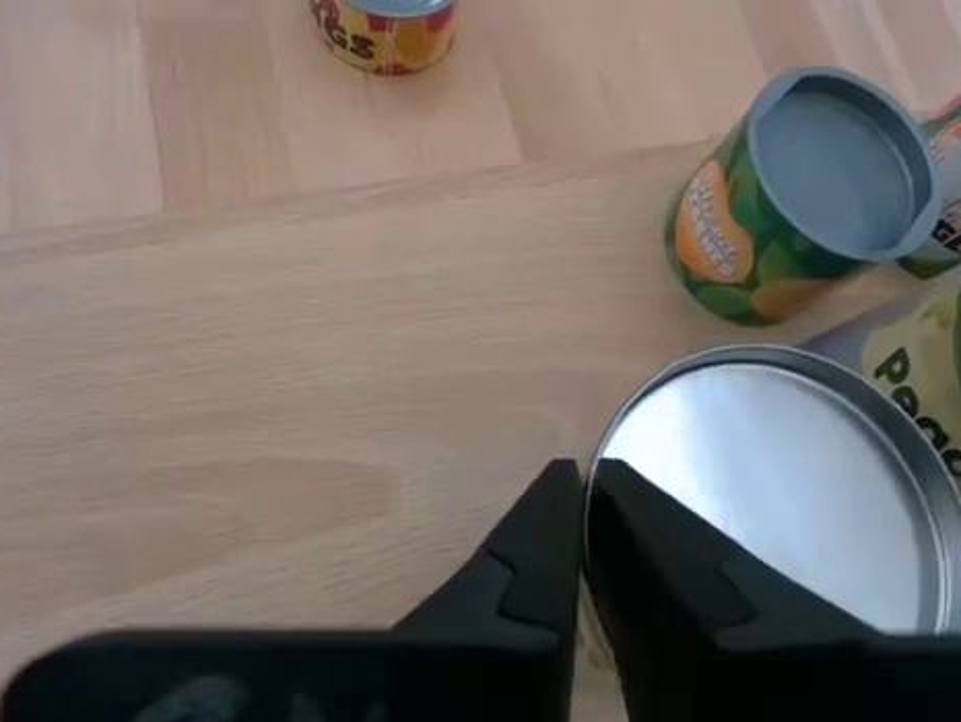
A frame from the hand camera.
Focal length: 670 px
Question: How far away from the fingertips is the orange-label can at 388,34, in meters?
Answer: 0.226 m.

